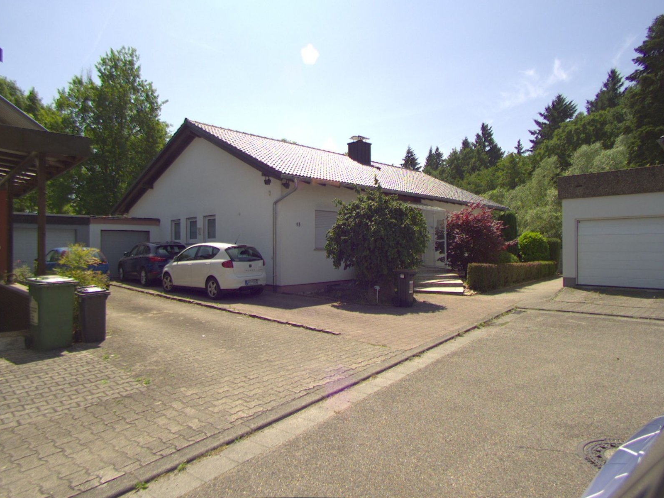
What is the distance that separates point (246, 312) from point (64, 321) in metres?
3.87

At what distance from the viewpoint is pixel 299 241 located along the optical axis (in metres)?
13.6

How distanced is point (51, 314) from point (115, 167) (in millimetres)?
30618

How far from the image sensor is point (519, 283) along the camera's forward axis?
1747cm

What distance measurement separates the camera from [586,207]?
1399 cm

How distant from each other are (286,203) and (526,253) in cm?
1719

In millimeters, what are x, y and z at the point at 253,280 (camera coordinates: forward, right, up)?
(11658, -2247, -878)

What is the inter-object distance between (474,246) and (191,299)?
37.1ft

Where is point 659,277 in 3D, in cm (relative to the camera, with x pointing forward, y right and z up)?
(1292, 960, -80)

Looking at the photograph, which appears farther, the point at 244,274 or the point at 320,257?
the point at 320,257

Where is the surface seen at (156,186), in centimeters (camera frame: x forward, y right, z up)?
(1938, -854, 291)

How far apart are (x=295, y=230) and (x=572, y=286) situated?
30.0ft

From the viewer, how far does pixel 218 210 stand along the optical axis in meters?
15.5

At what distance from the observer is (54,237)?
16274 mm

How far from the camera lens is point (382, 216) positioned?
1078 cm

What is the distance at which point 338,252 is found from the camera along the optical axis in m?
11.2

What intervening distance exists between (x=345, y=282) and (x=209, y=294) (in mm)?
5440

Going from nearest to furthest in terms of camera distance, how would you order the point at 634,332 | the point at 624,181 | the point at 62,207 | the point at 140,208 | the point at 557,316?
1. the point at 634,332
2. the point at 557,316
3. the point at 624,181
4. the point at 140,208
5. the point at 62,207

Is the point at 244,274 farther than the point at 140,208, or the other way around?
the point at 140,208

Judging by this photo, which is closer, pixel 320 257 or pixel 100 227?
pixel 320 257

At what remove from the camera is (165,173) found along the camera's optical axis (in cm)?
1867

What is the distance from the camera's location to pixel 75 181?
1141 inches

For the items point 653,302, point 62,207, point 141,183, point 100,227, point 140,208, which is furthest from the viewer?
point 62,207
